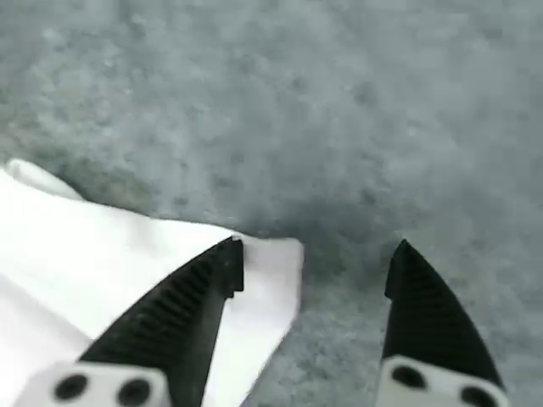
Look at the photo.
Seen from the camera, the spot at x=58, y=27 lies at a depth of 0.096 m.
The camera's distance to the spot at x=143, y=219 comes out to 0.128 m.
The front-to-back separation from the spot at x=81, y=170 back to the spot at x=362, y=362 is 0.034 m.
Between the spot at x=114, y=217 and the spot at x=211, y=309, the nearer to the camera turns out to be the spot at x=211, y=309.
